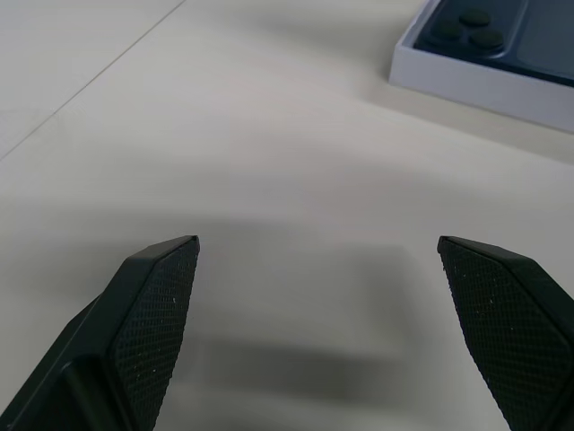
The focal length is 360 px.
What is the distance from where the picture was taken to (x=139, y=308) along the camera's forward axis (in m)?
0.06

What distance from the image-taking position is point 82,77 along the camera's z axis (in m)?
0.19

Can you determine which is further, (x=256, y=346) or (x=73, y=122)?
(x=73, y=122)

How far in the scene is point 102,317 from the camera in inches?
2.38

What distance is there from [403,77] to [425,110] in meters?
0.02

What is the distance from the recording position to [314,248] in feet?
0.40

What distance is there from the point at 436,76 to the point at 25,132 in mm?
201

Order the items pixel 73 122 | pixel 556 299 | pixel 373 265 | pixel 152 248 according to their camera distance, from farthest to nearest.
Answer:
pixel 73 122 > pixel 373 265 > pixel 152 248 > pixel 556 299

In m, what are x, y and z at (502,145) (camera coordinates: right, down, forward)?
(0.099, -0.033, 0.162)

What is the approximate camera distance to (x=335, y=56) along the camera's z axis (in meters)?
0.19

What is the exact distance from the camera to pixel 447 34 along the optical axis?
0.566 ft

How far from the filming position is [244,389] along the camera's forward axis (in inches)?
3.68

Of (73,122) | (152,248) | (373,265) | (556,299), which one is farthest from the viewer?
(73,122)

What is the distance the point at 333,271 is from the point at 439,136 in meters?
0.09

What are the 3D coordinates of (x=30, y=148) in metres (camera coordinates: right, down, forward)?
(-0.118, -0.032, 0.160)

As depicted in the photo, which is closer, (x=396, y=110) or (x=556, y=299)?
(x=556, y=299)

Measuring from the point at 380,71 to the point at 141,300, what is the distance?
0.569 ft

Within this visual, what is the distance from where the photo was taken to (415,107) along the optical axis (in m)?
0.17

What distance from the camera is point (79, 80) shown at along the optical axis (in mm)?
188

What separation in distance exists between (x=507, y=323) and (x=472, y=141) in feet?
0.38

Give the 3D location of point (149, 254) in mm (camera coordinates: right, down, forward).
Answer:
(-31, 8, 78)

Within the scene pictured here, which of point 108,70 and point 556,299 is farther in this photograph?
point 108,70
